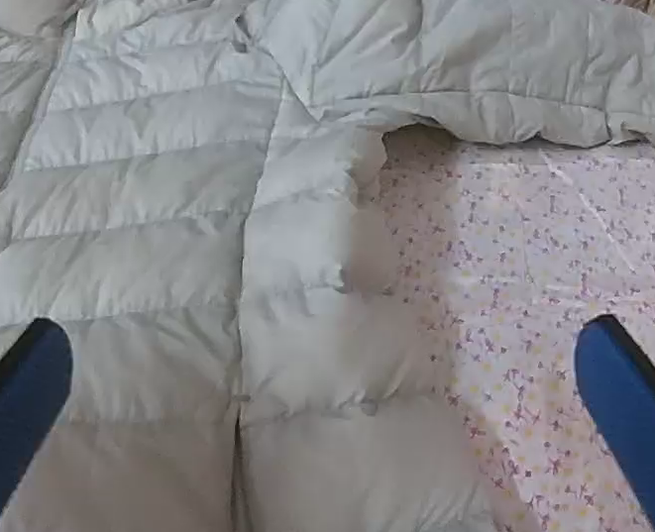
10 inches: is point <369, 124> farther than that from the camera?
Yes.
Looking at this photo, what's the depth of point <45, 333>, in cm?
Around 10.3 centimeters.
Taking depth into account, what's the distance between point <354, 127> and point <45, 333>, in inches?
Around 9.1 inches.
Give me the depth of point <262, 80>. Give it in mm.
Around 357 millimeters.
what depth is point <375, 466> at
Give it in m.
Around 0.220 meters.
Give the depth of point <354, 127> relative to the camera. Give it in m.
Around 0.308 meters.
